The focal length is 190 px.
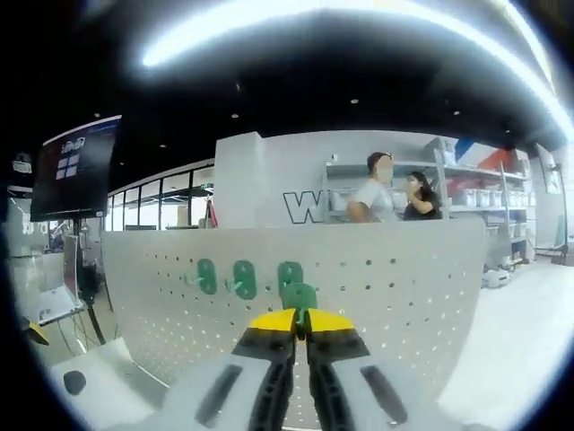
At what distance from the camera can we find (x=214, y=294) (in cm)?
19.8

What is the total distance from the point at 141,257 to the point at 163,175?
5.006 m

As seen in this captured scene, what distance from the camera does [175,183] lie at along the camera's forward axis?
385.2 cm

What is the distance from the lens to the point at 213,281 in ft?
0.650

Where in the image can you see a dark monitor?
(76, 176)

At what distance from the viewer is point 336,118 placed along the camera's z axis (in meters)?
2.425

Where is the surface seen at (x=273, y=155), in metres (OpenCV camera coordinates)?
(-0.382, -1.004, 2.825)

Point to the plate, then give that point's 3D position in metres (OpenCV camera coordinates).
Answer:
(395, 278), at (0.098, 0.059, 0.168)

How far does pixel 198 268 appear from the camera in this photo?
20.2 cm

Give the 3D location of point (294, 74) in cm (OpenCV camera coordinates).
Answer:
(-4.4, -162.6, 167.0)

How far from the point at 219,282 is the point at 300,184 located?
262.8 cm

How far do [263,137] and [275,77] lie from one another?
1.288 meters

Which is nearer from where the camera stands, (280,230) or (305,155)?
(280,230)

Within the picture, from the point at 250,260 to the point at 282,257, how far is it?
3.5 cm

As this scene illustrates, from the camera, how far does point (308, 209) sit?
8.946ft

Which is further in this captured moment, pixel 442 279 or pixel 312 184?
pixel 312 184

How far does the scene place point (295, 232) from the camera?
0.185m

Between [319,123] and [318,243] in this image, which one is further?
[319,123]

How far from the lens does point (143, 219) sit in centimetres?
397.7
